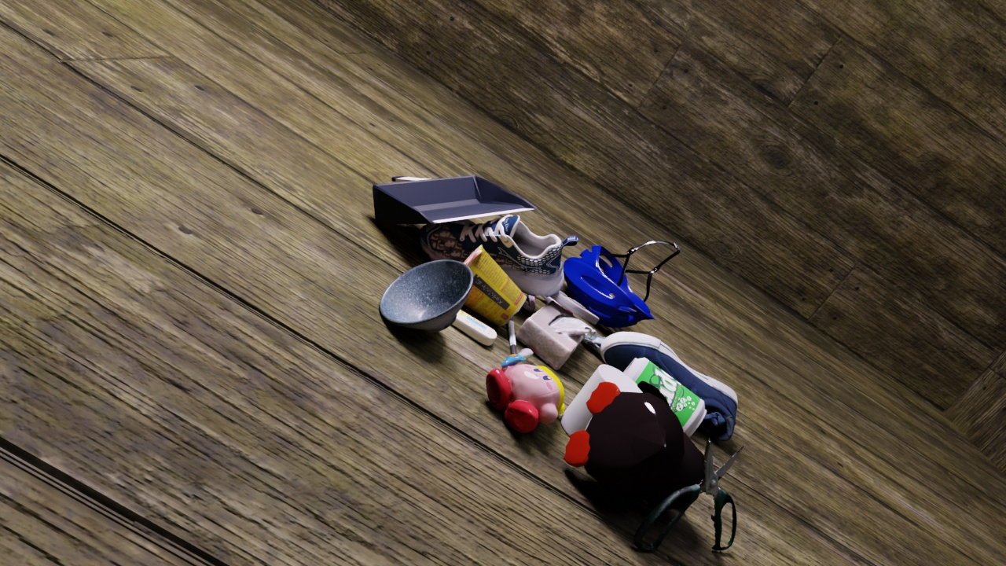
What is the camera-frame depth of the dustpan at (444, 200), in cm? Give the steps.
Edge pixels: (374, 217), (531, 203)
Real size parallel to the image plane ≈ 28.4 cm
Size in pixels = sqrt((531 - 374)^2 + (217 - 203)^2) = 158 px
Focal length ≈ 720 px
Depth = focal length * real size / size in pixels = 720 * 28.4 / 158 = 129.4 cm
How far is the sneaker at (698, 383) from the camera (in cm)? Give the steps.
Edge pixels: (604, 336), (734, 429)
Real size parallel to the image plane ≈ 28.0 cm
Size in pixels = sqrt((734 - 604)^2 + (429 - 336)^2) = 160 px
Depth = focal length * real size / size in pixels = 720 * 28.0 / 160 = 126.0 cm
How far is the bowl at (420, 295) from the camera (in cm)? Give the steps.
Edge pixels: (382, 296), (468, 295)
Real size parallel to the image plane ≈ 12.0 cm
Size in pixels = sqrt((468 - 382)^2 + (296 - 295)^2) = 86 px
Depth = focal length * real size / size in pixels = 720 * 12.0 / 86 = 100.5 cm
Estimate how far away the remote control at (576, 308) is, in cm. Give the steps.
Edge pixels: (553, 295), (597, 323)
Real size parallel to the image plane ≈ 9.8 cm
Size in pixels = sqrt((597 - 553)^2 + (323 - 295)^2) = 52 px
Depth = focal length * real size / size in pixels = 720 * 9.8 / 52 = 135.7 cm
